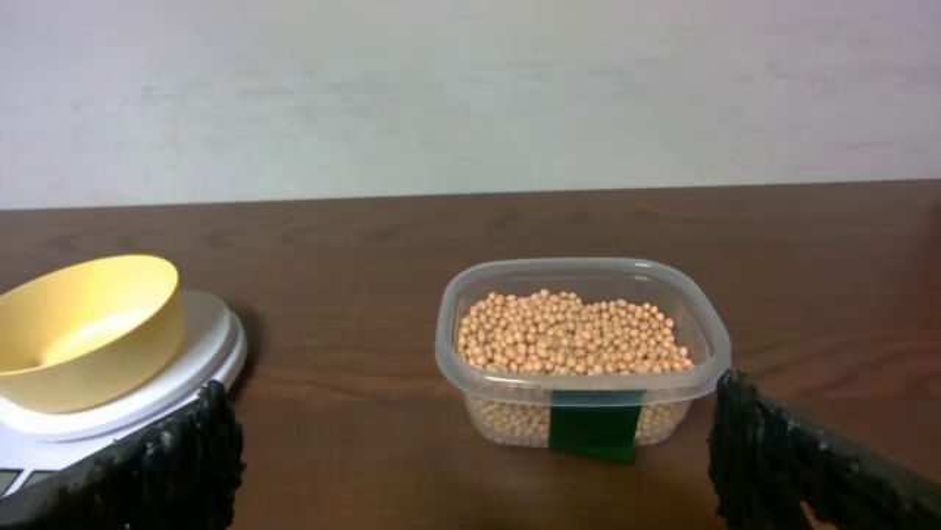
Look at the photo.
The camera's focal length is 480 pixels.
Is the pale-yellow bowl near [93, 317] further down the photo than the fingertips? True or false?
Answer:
false
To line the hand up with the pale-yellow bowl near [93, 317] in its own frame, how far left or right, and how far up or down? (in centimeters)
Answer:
left 26.6cm and down 10.3cm
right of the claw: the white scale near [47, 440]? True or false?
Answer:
false
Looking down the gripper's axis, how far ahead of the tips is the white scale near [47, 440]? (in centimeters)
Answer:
about 13.3cm
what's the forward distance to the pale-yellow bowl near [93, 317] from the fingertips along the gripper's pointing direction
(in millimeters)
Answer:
about 215mm
